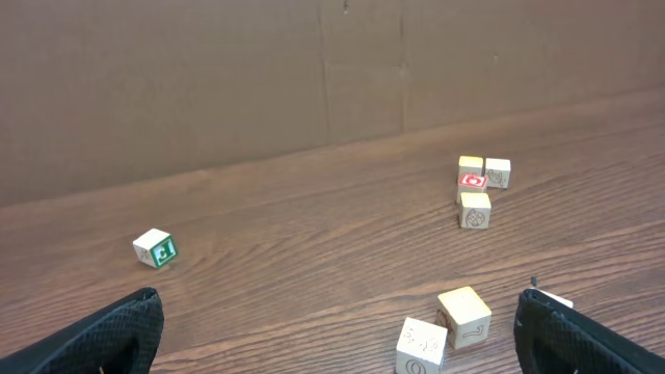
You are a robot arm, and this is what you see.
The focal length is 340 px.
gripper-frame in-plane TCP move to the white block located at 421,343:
Right by 0.062 m, down by 0.129 m.
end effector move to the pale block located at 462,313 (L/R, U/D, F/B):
Right by 0.098 m, down by 0.125 m, forward by 0.116 m.
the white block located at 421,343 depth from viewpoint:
0.235 m.
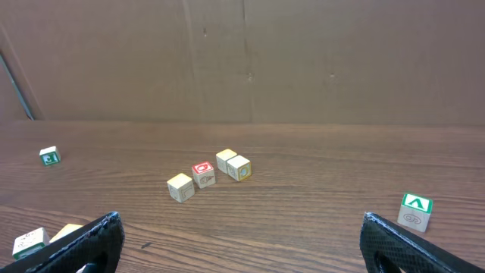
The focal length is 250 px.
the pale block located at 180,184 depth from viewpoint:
0.381 m.
